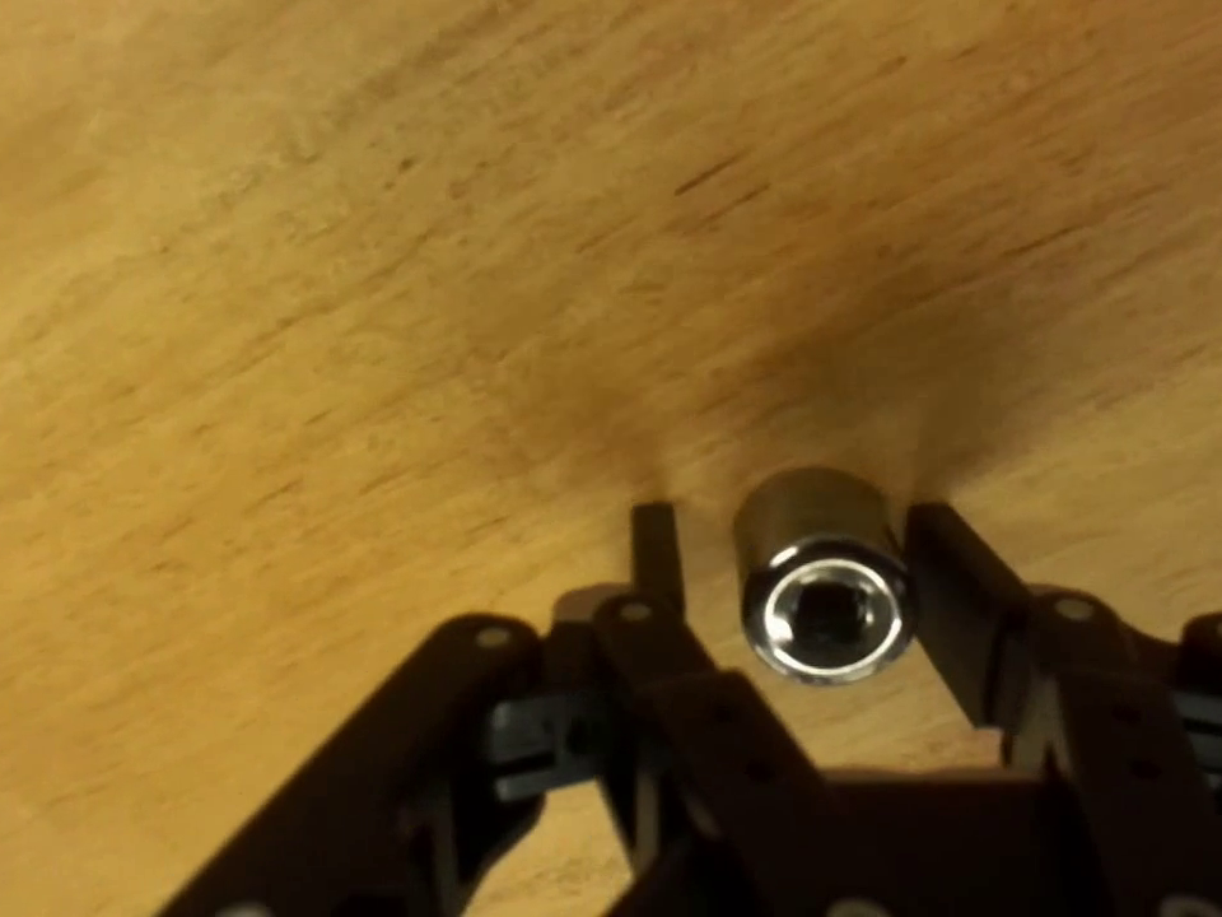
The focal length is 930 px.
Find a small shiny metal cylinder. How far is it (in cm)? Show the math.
Location: (828, 619)
Endpoints: (797, 469), (840, 683)
Size in pixels = √((840 - 797)² + (683 - 469)²) = 218 px
Physical size ≈ 3.6 cm
Distance from the camera = focal length · physical size / size in pixels = 930 · 3.6 / 218 = 15.4 cm
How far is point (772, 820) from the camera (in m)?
0.08
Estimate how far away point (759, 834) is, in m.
0.08
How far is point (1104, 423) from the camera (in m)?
0.15
